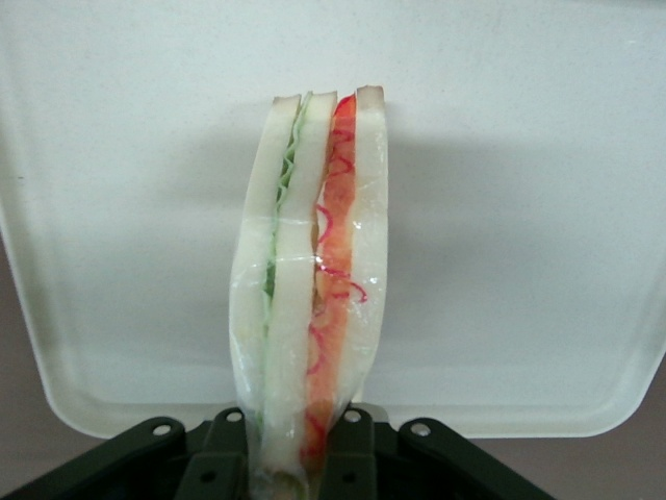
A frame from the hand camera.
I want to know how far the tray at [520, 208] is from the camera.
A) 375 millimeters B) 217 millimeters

B

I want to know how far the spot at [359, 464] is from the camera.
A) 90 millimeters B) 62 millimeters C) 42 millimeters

A

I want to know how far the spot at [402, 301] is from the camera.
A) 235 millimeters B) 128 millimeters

A

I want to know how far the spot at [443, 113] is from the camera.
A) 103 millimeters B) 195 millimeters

B

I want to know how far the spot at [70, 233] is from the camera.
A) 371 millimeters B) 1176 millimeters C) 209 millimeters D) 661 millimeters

C

